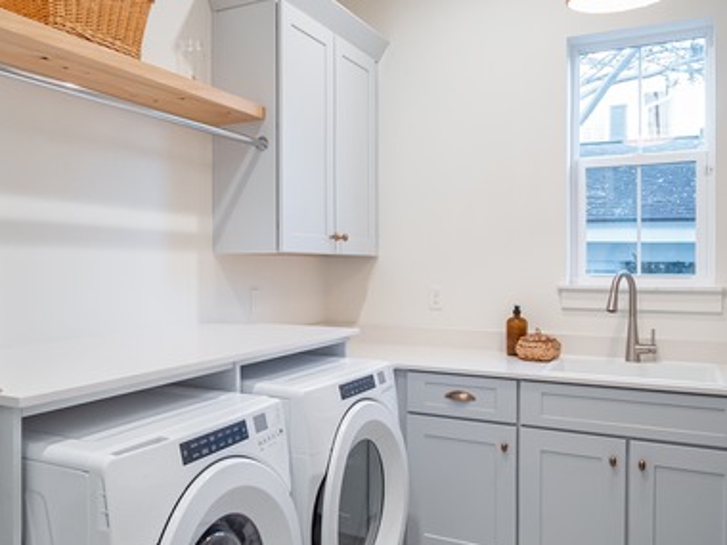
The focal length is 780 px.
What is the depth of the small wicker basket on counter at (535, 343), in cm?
313.9
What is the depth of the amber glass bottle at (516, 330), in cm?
329.7
